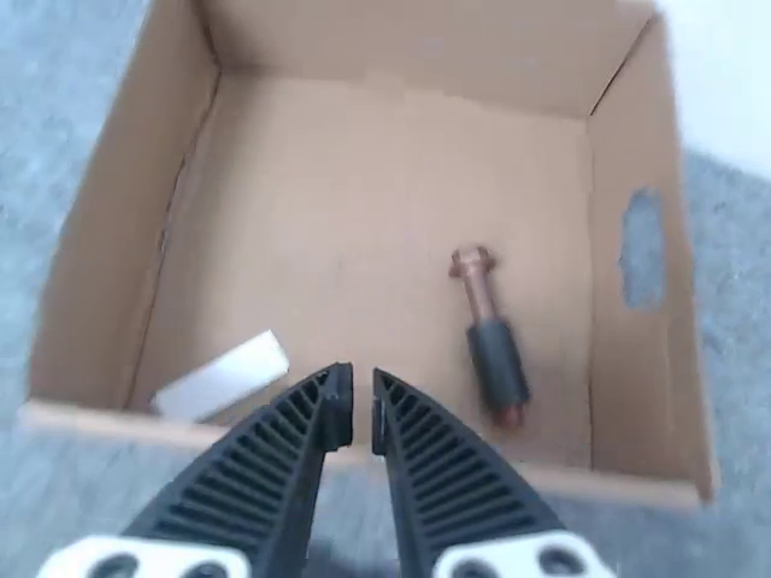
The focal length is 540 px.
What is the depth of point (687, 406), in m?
0.168
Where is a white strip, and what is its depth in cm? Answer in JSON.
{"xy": [223, 377], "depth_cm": 21.2}
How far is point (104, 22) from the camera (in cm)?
26.8
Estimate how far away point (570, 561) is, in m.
0.075
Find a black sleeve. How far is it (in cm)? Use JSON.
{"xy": [493, 343], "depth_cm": 21.4}
